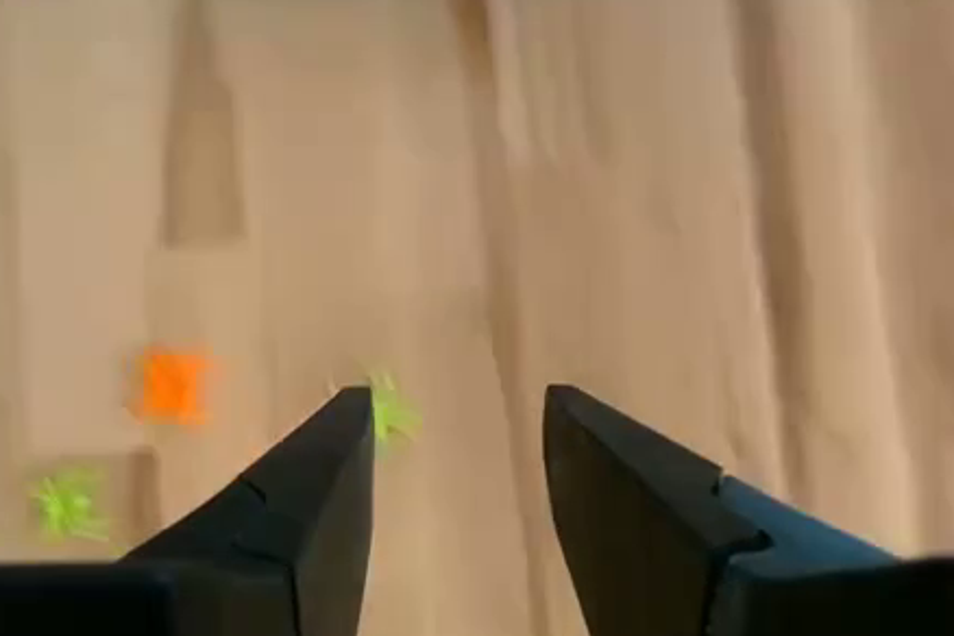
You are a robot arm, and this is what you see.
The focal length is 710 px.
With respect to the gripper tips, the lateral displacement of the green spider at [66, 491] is 0.130 metres left.
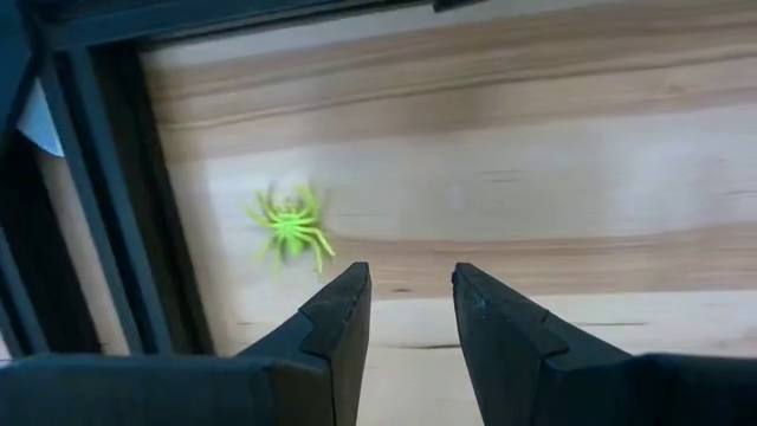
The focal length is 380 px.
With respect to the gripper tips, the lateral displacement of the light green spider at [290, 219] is 0.042 metres left.
